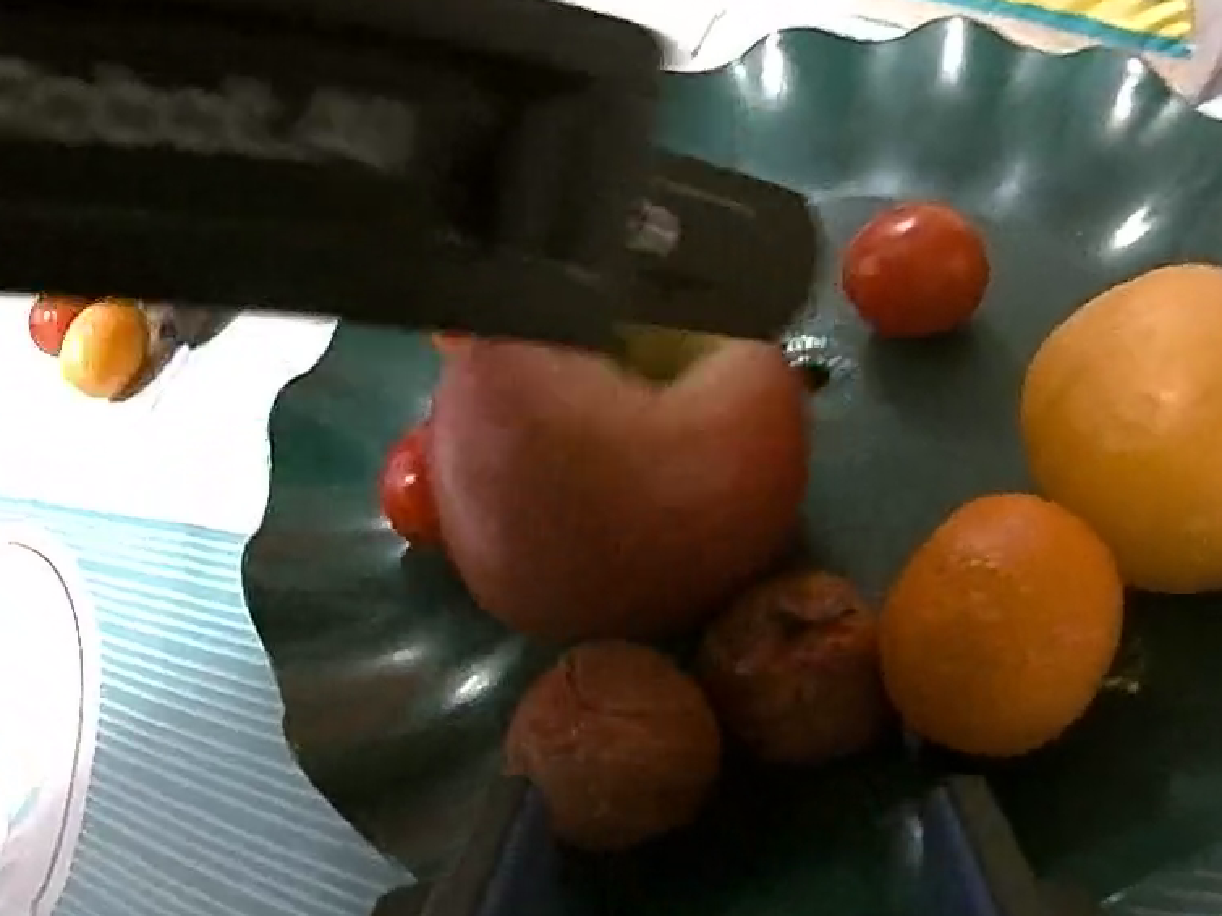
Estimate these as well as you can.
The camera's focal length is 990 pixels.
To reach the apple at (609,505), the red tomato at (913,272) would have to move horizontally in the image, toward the left.
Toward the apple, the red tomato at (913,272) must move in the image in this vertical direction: down.
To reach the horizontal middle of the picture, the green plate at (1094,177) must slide left.
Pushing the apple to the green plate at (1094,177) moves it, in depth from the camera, farther
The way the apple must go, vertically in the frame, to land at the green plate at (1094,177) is up.
